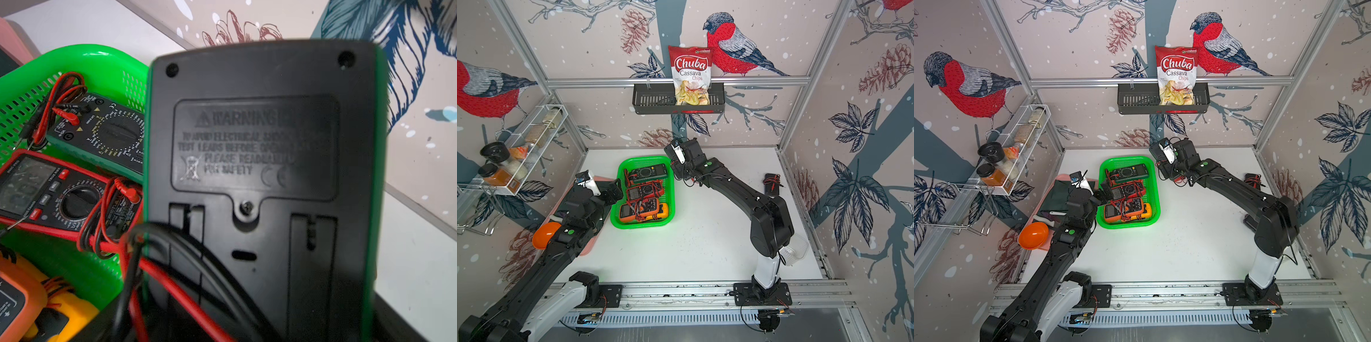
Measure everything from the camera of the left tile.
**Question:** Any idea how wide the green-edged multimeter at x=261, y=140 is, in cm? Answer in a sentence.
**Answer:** The width across the green-edged multimeter at x=261, y=140 works out to 7.7cm.

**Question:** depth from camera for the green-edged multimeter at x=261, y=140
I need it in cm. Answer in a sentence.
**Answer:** The range from the camera to the green-edged multimeter at x=261, y=140 is 6.4cm.

